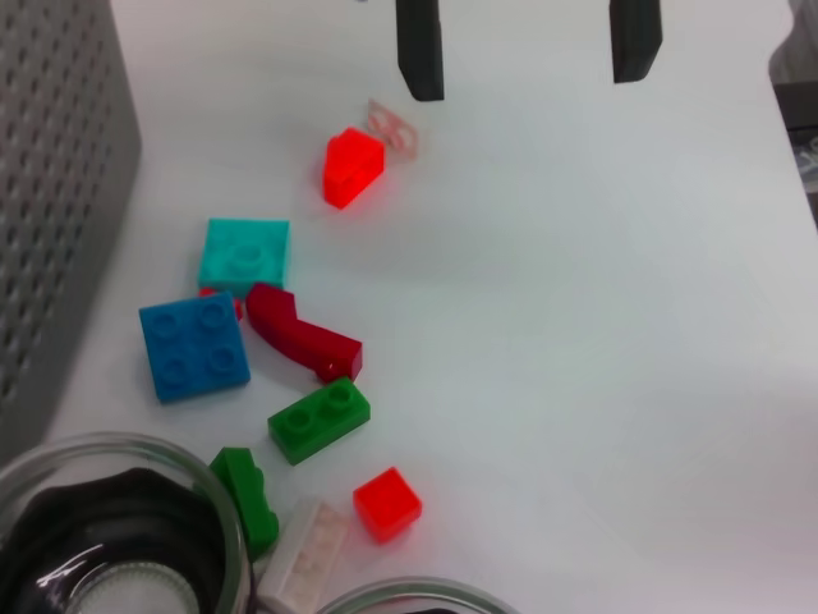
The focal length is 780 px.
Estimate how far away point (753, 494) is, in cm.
25.2
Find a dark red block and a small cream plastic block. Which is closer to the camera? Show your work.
Dark red block: at (327, 352), depth ≈ 26.3 cm
Small cream plastic block: at (294, 581), depth ≈ 21.4 cm
Comparison: 21.4 < 26.3
Answer: small cream plastic block
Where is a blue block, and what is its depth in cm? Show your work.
Position in the image: (197, 357)
Opposite edges: (184, 301), (205, 392)
Apparent size = √((205 - 184)² + (392 - 301)²) = 93 px
Real size ≈ 3.2 cm
Depth = focal length · real size / apparent size = 780 · 3.2 / 93 = 26.8 cm
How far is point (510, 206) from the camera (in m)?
0.328
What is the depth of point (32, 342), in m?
0.234
